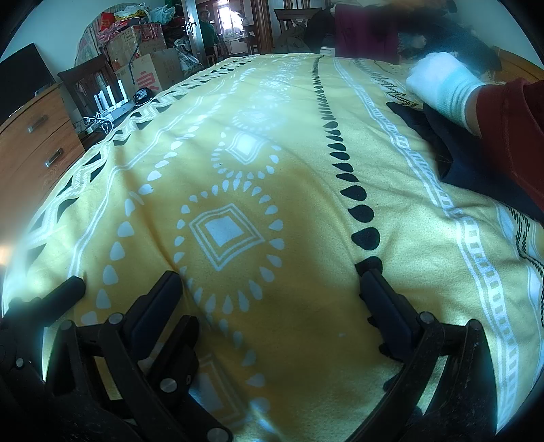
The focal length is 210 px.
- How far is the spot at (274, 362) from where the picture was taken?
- about 7.9 centimeters
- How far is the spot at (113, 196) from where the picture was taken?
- about 15.7 centimeters
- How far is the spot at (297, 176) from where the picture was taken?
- about 15.8 centimeters
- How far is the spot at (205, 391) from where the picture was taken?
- about 6.5 centimeters
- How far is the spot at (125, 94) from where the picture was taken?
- about 85.6 centimeters
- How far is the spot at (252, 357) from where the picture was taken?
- about 8.2 centimeters
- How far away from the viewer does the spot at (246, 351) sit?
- about 8.1 centimeters
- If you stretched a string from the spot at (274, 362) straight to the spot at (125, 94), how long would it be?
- about 140.8 centimeters
